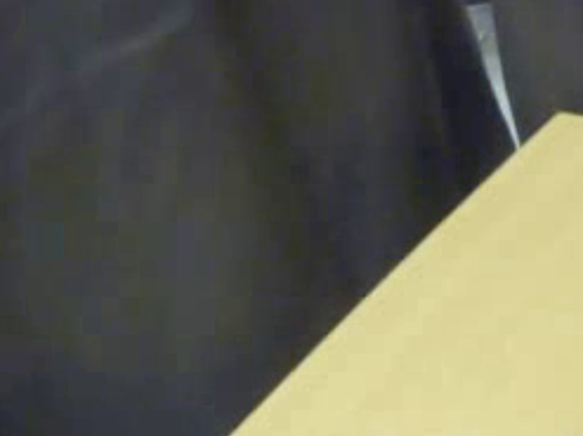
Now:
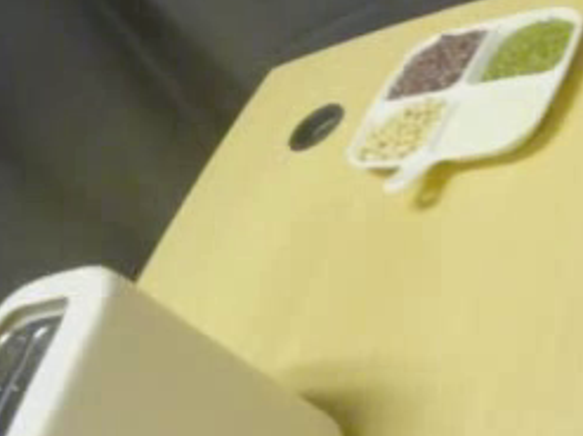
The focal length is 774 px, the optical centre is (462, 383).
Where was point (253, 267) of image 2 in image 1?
[547, 393]
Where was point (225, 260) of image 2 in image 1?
[500, 360]
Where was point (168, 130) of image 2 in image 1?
[417, 130]
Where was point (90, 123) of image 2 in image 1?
[348, 87]
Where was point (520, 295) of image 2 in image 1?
out of view
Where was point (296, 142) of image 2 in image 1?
out of view
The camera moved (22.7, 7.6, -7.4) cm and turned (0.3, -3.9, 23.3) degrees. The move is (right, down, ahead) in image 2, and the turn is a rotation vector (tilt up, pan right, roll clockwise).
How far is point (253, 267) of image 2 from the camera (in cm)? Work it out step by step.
In image 1: (547, 393)
Lens distortion: too large to triangulate
Depth ≈ 53.8 cm
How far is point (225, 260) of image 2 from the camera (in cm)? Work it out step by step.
In image 1: (500, 360)
Lens distortion: too large to triangulate
Depth ≈ 56.7 cm
